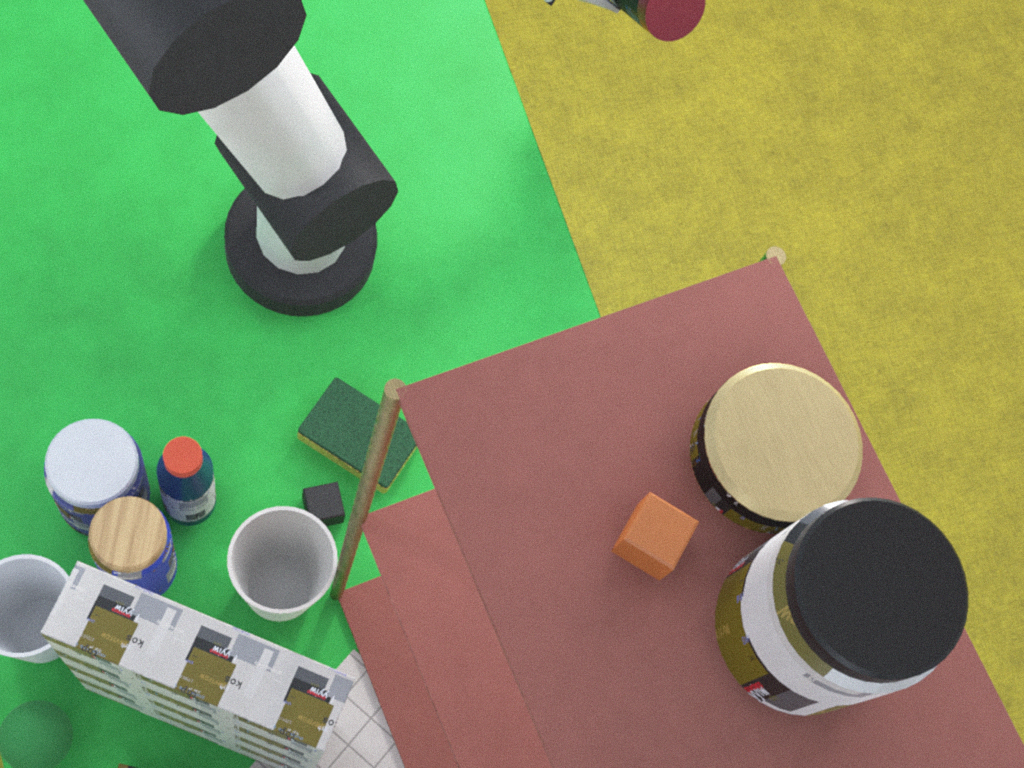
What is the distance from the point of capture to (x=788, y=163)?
7.207 feet

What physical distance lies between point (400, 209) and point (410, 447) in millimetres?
250

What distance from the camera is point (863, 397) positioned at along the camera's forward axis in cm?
208.5

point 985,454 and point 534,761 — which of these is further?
point 985,454

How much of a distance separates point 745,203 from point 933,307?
32.5cm

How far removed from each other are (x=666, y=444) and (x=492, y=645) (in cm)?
28.4

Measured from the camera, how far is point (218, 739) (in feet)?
3.758

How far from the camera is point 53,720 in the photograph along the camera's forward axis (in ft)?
3.695

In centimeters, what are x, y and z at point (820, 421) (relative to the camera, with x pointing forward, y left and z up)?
(73.4, -15.9, -1.9)

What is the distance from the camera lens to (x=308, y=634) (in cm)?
123.2

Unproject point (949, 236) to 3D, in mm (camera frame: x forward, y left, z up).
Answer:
(2203, -677, 228)

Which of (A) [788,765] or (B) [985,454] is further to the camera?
(B) [985,454]

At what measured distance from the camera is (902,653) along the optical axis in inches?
24.37

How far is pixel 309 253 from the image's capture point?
120.0 cm

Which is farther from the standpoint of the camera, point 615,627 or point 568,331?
point 568,331

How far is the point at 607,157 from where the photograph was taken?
2145 millimetres

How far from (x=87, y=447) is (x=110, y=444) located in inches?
0.71
